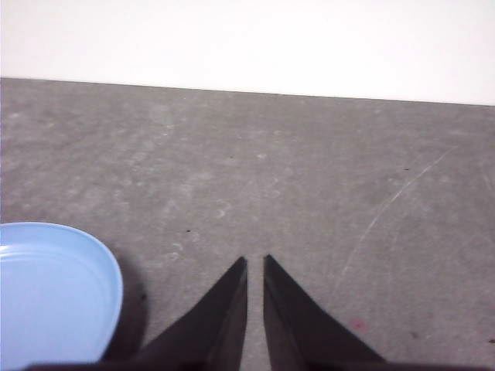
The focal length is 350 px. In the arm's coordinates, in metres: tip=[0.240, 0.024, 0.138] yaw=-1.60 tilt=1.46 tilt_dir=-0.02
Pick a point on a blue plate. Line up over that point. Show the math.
Blue plate: pixel (46, 294)
Where the gripper would land: below the picture
Gap right in the picture ~ -0.161 m
Gap up in the picture ~ 0.100 m
Picture right, in the arm's axes = (cos(yaw), sin(yaw)) = (cos(-1.60), sin(-1.60)) = (-0.029, -1.000)
Picture up, in the arm's axes = (-sin(yaw), cos(yaw)) = (1.000, -0.029)
Move = gap right * picture right + gap up * picture up = -0.161 * (-0.029, -1.000) + 0.100 * (1.000, -0.029) = (0.105, 0.158) m
Target = tip + move = (0.240, 0.024) + (0.105, 0.158) = (0.345, 0.182) m
Distance to move = sqrt(0.105**2 + 0.158**2) = 0.190 m
Lined up to begin with (within 0.02 m)? 0.190 >= 0.02, so no
